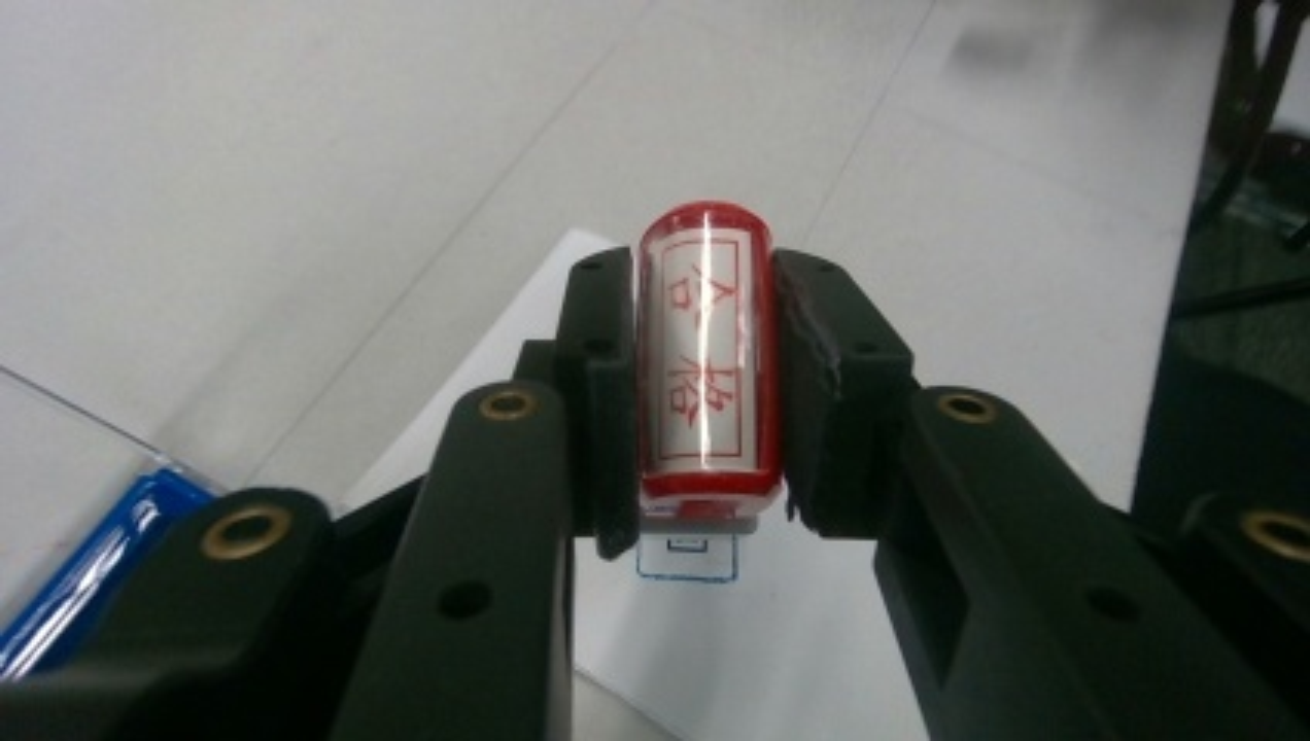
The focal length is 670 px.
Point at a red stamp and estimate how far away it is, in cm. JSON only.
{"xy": [702, 362], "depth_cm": 10.2}
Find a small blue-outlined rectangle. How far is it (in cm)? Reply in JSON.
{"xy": [690, 560], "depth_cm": 15.9}
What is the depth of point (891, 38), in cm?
24.9
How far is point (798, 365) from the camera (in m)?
0.10
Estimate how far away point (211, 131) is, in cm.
20.8
